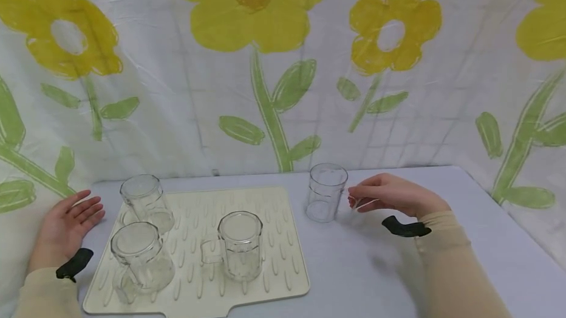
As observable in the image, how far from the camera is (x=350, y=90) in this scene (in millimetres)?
640

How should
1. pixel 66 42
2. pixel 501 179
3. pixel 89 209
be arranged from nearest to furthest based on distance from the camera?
pixel 66 42
pixel 89 209
pixel 501 179

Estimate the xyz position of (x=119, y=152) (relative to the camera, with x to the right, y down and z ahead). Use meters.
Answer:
(-0.389, -0.016, 0.657)

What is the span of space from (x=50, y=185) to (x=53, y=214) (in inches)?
3.67

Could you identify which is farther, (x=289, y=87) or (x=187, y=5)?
(x=289, y=87)

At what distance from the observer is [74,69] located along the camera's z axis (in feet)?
1.669

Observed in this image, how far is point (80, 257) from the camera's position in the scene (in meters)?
0.466

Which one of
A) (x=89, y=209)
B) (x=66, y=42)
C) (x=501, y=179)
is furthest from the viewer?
(x=501, y=179)

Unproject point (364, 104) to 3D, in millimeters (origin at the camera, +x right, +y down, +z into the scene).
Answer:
(184, -136, 671)

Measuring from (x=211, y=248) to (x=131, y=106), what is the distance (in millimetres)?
370

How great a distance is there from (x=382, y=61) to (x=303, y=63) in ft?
0.539

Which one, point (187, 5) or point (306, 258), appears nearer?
point (187, 5)

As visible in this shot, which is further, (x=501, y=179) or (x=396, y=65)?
(x=501, y=179)

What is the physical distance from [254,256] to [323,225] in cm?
18.6

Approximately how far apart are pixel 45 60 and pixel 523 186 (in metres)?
0.974

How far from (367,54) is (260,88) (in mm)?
225

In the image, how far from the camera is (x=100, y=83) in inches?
21.29

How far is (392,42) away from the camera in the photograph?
588mm

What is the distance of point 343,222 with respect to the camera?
2.099 feet

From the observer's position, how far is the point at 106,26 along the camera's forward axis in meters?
0.472

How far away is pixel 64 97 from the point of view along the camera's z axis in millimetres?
530

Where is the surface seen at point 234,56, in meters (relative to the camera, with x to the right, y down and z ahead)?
(-0.094, -0.220, 0.555)

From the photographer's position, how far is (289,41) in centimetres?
55.5
